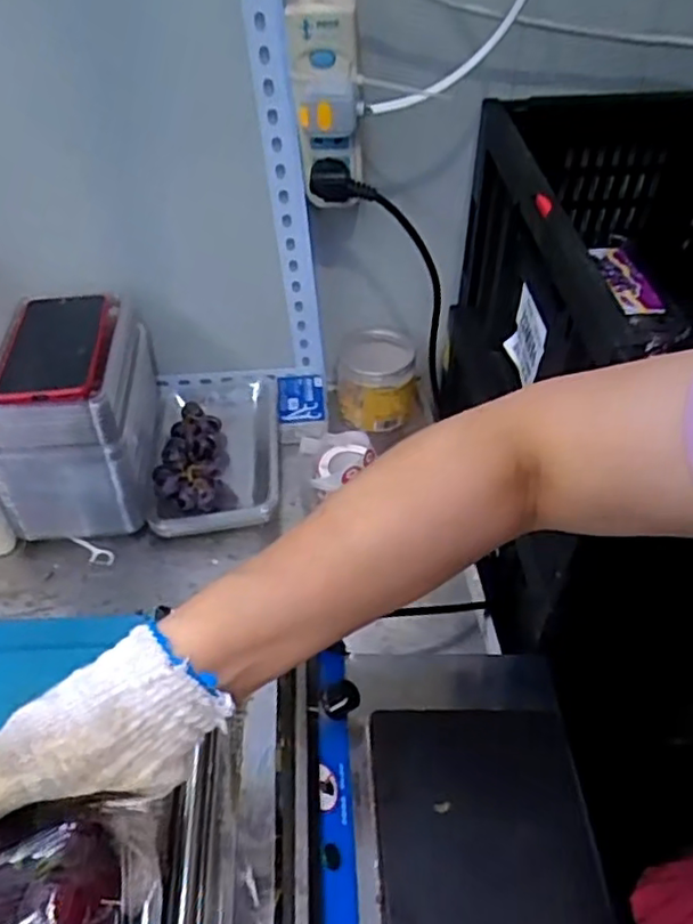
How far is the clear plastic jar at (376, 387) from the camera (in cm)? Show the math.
Edge pixels: (377, 328), (377, 433)
True size ≈ 11.6 cm
Apparent size = 433 - 328 = 105 px
Focal length ≈ 730 px
Distance from the camera = focal length × true size / apparent size = 730 × 11.6 / 105 = 80.6 cm
